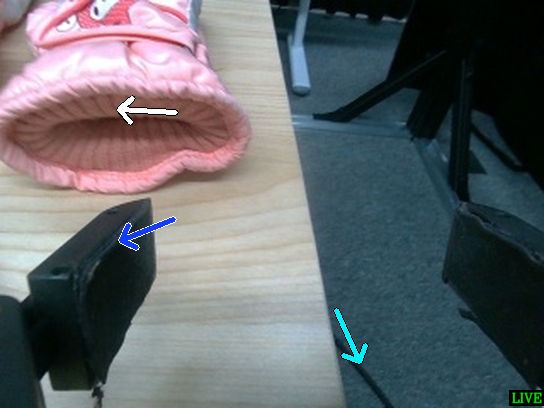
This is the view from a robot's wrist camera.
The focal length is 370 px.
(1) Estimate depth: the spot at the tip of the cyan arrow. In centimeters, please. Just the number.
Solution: 75.5
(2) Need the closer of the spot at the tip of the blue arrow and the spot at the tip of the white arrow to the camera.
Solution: spot at the tip of the blue arrow
